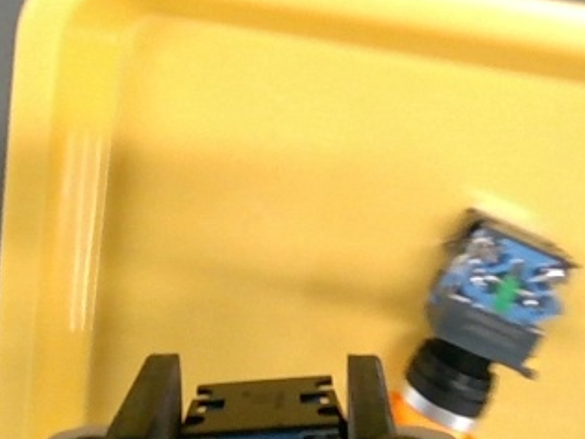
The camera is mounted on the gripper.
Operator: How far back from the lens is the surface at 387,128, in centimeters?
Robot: 24.6 centimeters
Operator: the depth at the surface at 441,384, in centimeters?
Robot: 23.7 centimeters
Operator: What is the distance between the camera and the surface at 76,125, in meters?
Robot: 0.238 meters
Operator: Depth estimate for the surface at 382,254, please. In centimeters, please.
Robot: 25.8 centimeters
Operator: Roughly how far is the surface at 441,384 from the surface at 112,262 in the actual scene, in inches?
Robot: 4.9 inches
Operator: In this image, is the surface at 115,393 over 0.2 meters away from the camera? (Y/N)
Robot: Y
